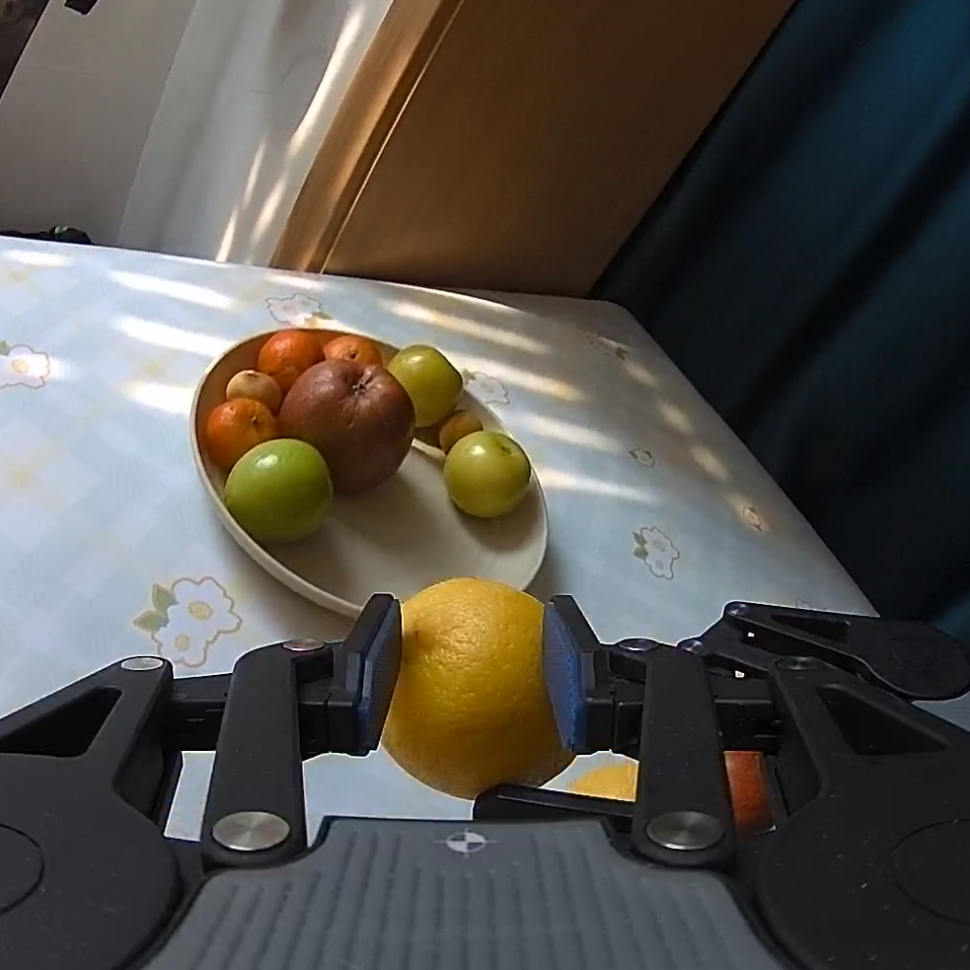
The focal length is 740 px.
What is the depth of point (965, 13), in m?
0.490
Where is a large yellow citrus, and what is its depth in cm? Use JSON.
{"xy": [468, 726], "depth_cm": 15.1}
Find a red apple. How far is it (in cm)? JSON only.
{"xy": [346, 410], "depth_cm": 34.2}
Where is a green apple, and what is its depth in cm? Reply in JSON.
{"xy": [281, 485], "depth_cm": 30.9}
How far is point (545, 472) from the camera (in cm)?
48.4
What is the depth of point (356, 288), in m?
0.537
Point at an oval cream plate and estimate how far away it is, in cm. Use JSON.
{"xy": [396, 539], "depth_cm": 37.2}
